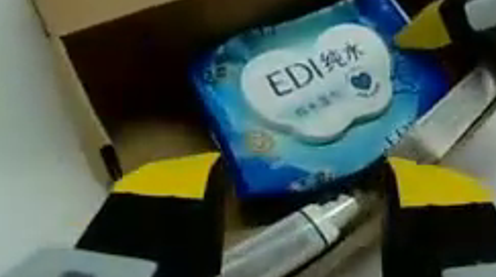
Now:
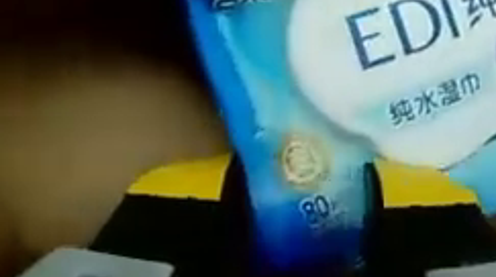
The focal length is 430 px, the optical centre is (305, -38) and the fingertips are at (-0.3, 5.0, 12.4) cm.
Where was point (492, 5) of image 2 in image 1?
[339, 61]
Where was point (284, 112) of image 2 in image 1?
[244, 121]
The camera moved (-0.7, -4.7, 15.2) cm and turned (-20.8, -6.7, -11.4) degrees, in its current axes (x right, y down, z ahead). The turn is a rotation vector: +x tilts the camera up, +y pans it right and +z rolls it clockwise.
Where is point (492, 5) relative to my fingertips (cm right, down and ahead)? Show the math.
Same point in image 1: (339, 61)
Lens distortion: too large to triangulate
Depth ≈ 13.5 cm
Right of the camera ≈ 6.3 cm
Down from the camera ≈ 1.4 cm
From the fingertips = (right, down, depth) - fingertips = (6.3, 1.4, 13.5) - (-0.3, 5.0, 12.4) = (6.6, -3.6, 1.1) cm
Between the fingers? no
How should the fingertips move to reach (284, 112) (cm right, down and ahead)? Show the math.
Same point in image 1: (244, 121)
Lens distortion: small
Without the rotation = (244, 121) rotated by (20.8, 6.7, 11.4) degrees = (284, -51)
Disparity in y = -51 - 112 = -163 px
Pixels from centre = -51 - (-38) = -13 px
Depth = (focal length × move down - pixels from centre × move ahead) / disparity = (430 × (-4.7) - (-13) × 15.2) / (-163) = (-2021 - (-197.6)) / (-163) = -1823.4 / (-163) = 11.2 cm
Right of the camera ≈ -0.6 cm
Down from the camera ≈ 4.1 cm
From the fingertips = (right, down, depth) - fingertips = (-0.6, 4.1, 11.2) - (-0.3, 5.0, 12.4) = (-0.3, -0.9, -1.2) cm
Between the fingers? yes
